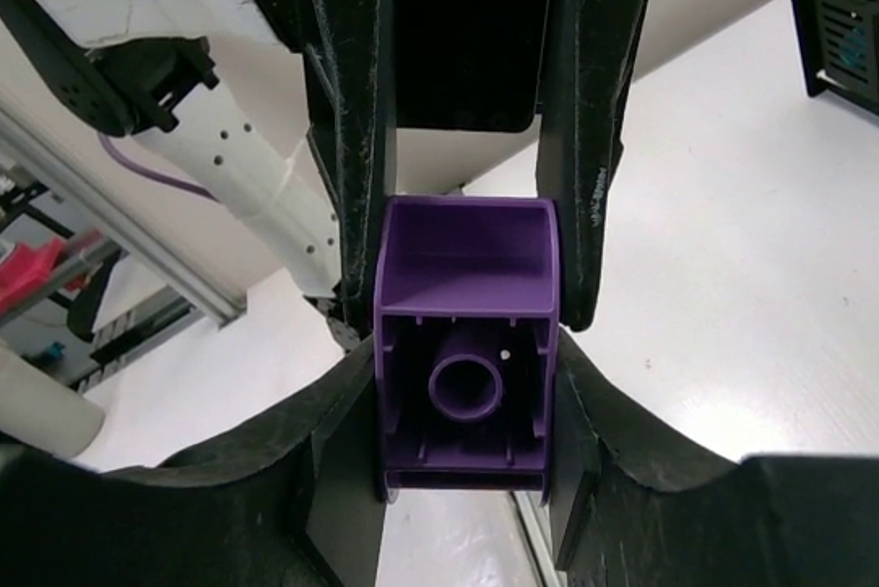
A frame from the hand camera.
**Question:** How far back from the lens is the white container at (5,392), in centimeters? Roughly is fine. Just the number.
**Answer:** 76

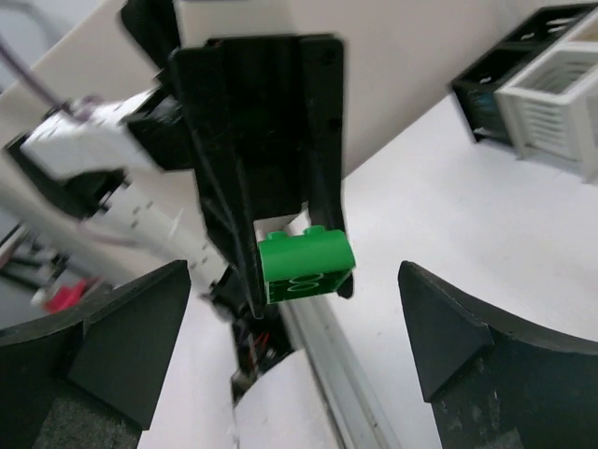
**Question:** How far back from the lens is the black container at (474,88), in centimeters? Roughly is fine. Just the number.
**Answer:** 54

